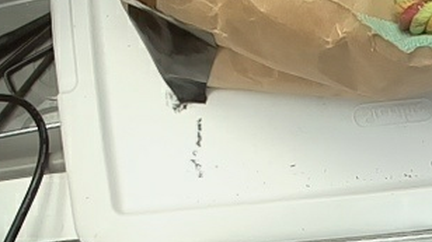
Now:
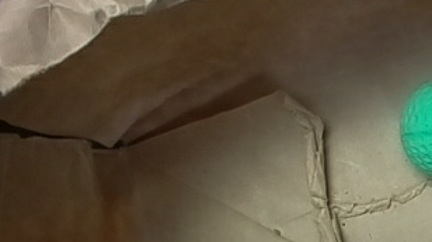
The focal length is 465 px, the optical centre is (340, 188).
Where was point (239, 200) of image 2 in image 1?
out of view
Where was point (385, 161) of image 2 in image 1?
out of view
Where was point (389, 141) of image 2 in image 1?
out of view
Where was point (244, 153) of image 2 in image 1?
out of view
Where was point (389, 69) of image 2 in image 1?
out of view
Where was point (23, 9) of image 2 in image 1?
out of view
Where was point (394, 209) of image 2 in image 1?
out of view
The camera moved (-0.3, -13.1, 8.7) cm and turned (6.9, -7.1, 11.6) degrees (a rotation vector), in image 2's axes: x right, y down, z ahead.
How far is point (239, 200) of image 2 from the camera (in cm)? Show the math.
In image 1: out of view, so can't triangulate
Depth by eye ≈ 20.2 cm
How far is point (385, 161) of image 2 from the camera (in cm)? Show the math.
In image 1: out of view, so can't triangulate
Depth by eye ≈ 19.9 cm
